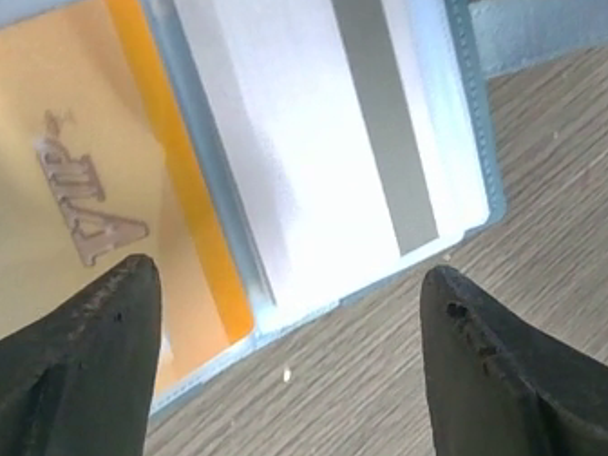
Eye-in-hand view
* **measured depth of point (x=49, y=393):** 8.5 centimetres
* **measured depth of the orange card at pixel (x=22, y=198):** 15.1 centimetres
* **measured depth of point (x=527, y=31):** 23.4 centimetres
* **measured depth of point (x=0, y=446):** 7.1 centimetres
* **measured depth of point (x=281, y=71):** 17.9 centimetres
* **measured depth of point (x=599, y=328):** 28.4 centimetres
